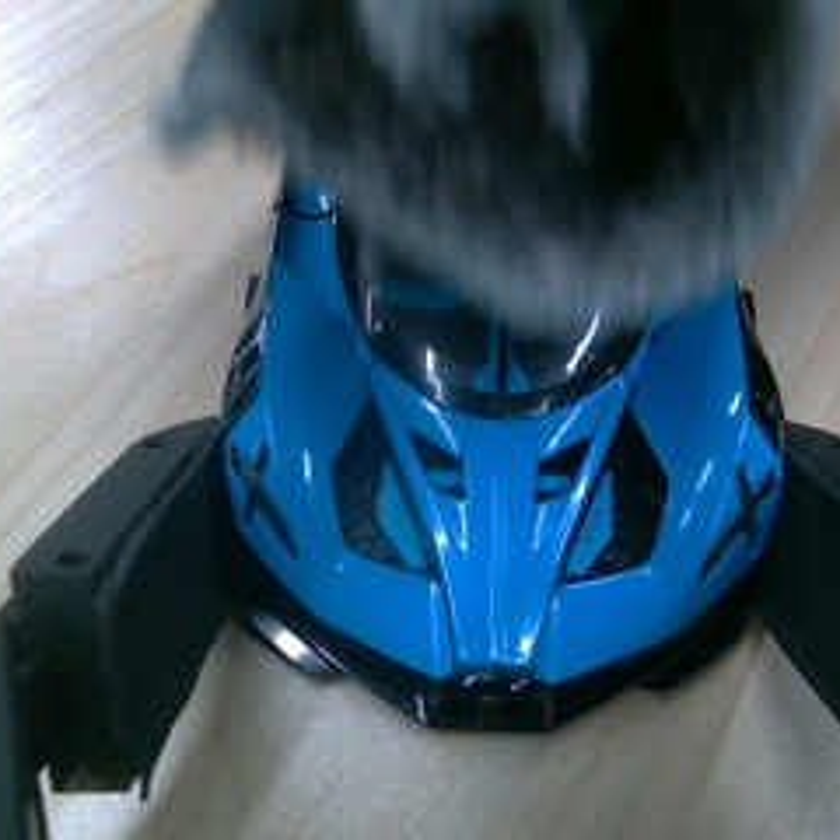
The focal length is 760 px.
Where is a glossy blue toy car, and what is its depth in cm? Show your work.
Position in the image: (502, 488)
Edges: (224, 418), (758, 549)
Size in the image = √((758 − 224)² + (549 − 418)²) = 550 px
Physical size ≈ 5.8 cm
Depth = focal length × physical size / size in the image = 760 × 5.8 / 550 = 8.0 cm
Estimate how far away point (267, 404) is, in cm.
8.2
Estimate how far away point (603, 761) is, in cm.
9.4
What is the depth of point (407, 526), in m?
0.08
